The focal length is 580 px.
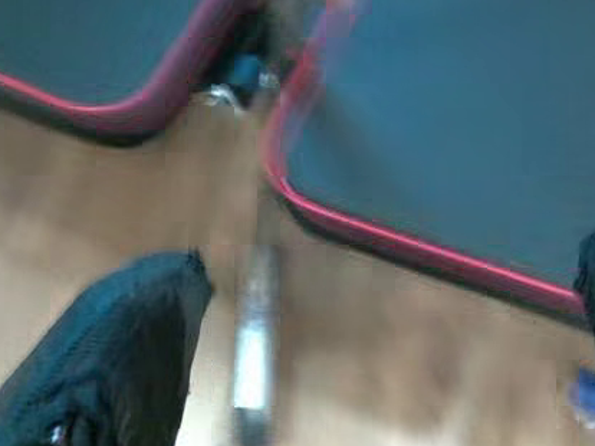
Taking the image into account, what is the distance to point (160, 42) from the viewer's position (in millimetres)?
323

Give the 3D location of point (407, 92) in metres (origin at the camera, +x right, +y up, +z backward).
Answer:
(0.058, 0.068, -0.304)

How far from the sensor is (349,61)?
1.041 feet

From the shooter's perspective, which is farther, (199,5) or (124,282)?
(199,5)

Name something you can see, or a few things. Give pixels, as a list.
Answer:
- wooden floor (53, 289)

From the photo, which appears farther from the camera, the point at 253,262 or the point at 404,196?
the point at 253,262

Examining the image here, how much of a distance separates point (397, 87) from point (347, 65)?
31 mm

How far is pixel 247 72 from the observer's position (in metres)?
0.358

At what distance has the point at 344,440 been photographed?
0.679 metres

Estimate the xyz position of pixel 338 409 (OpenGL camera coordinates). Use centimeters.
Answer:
(5.0, -22.6, -69.4)

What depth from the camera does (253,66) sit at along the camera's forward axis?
0.361m

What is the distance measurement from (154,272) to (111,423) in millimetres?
25

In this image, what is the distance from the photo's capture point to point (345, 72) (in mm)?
314

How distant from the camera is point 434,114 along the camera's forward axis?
29.6 cm

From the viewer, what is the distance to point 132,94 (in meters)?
0.305

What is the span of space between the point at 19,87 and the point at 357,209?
187mm

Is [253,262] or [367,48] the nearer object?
[367,48]

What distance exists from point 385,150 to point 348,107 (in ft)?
0.109
